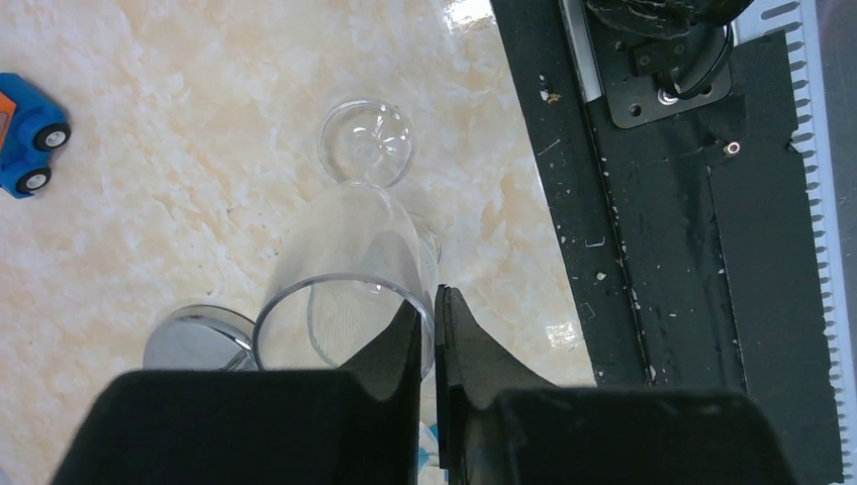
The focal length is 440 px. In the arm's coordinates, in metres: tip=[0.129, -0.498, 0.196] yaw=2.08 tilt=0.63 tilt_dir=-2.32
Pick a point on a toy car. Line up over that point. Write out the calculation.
Toy car: at (33, 125)
Going straight down, the gripper lands at: (489, 202)
Error right in the image: about -0.352 m
Error up in the image: about 0.053 m
Image right, in the arm's axes = (cos(yaw), sin(yaw)) = (cos(2.08), sin(2.08)) = (-0.487, 0.873)
Image up, in the arm's axes = (-sin(yaw), cos(yaw)) = (-0.873, -0.487)
Move = error right * image right + error up * image up = -0.352 * (-0.487, 0.873) + 0.053 * (-0.873, -0.487) = (0.125, -0.333) m
Goal = tip + move = (0.129, -0.498) + (0.125, -0.333) = (0.254, -0.831) m
Distance to move = sqrt(0.125^2 + (-0.333)^2) = 0.356 m
Lined up before moving (within 0.02 m)? 0.356 >= 0.02, so no
